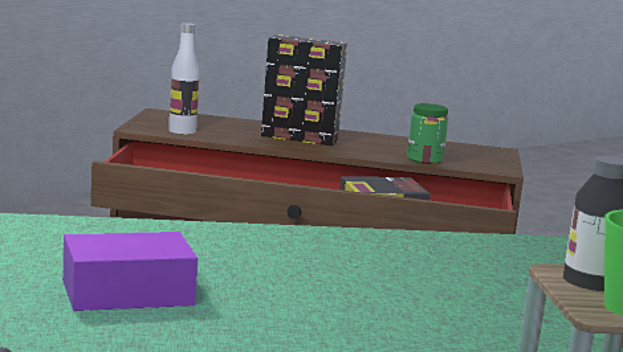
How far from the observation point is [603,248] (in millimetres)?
995

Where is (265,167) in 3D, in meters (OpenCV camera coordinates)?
(-0.098, -0.018, 2.352)

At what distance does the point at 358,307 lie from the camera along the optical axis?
1309 mm

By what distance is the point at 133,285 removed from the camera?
1.235 metres

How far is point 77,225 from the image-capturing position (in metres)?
1.508

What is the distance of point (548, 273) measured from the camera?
40.96 inches

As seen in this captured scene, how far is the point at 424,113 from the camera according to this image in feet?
7.357

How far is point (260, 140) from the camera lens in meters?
2.343

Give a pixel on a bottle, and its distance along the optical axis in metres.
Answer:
(591,221), 0.993 metres

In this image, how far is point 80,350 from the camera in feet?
3.689
